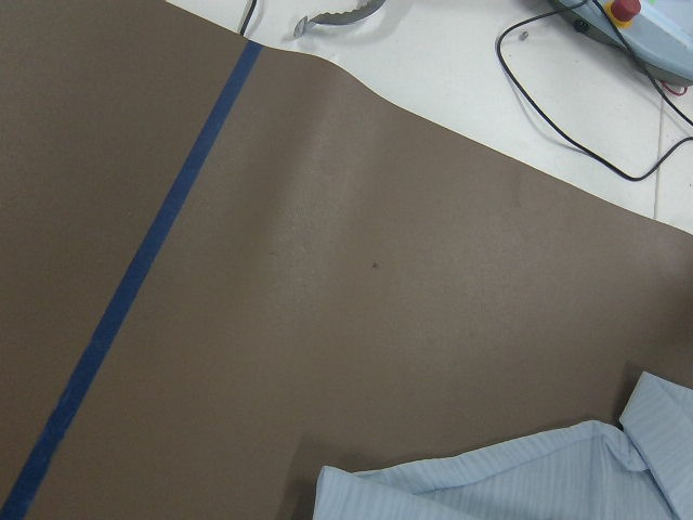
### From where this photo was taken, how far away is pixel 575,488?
From the lens, pixel 575,488 is about 11.3 inches away.

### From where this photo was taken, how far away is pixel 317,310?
From the lens, pixel 317,310 is about 11.1 inches away.

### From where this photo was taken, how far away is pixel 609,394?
From the lens, pixel 609,394 is about 12.4 inches away.

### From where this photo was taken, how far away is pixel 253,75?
From the lens, pixel 253,75 is about 12.7 inches away.

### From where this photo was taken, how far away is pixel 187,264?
From the lens, pixel 187,264 is about 10.7 inches away.

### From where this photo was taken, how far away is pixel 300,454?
From the lens, pixel 300,454 is about 10.0 inches away.

